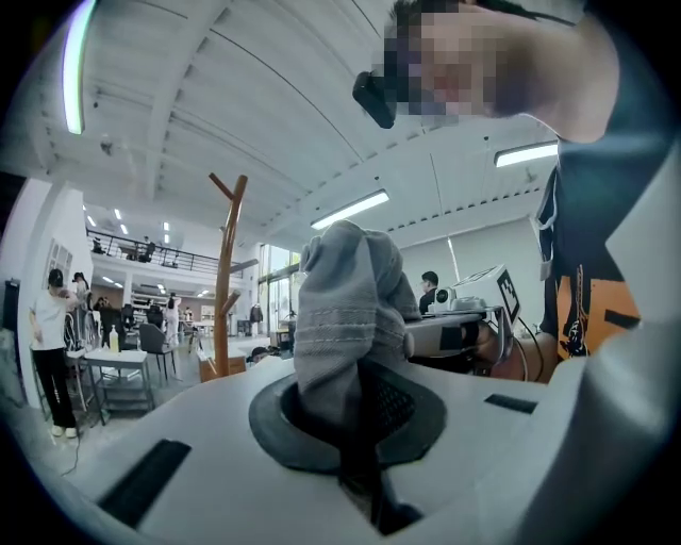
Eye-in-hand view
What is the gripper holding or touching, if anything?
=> A piece of grey fabric
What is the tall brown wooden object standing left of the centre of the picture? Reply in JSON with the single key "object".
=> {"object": "coat rack"}
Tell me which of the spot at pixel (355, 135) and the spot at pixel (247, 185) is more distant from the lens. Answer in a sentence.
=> That's the spot at pixel (247, 185).
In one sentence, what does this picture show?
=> A fisheye view of a large, bright indoor workspace with a bunched piece of grey fabric close to the camera, a person leaning in at the upper right, and other people and furniture in the background.
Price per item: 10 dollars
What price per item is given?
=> 10 dollars
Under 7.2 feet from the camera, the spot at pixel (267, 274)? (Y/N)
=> N
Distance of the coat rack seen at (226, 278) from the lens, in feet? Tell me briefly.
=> Looks like 1.2 feet.
